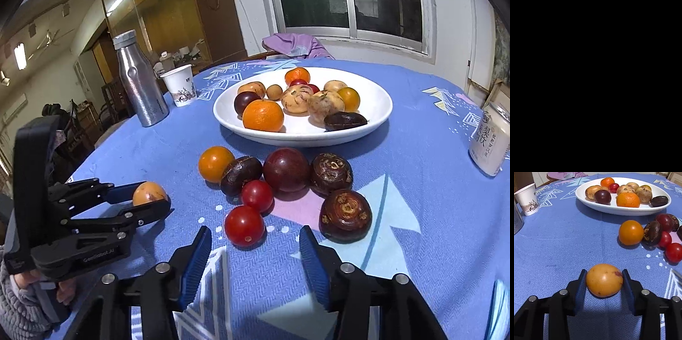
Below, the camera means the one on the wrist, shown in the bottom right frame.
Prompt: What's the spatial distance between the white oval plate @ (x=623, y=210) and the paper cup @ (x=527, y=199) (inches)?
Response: I get 10.1 inches.

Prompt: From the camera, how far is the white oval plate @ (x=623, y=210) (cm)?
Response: Estimated at 17.1 centimeters.

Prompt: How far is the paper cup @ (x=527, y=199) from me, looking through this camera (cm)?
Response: 21.5 centimeters from the camera.

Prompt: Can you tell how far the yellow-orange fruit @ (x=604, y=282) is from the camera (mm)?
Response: The depth is 99 millimeters.

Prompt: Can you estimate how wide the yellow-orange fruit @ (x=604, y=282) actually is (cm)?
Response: My estimate is 3.9 centimeters.

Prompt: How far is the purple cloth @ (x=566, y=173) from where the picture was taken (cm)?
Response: That's 81.4 centimeters.

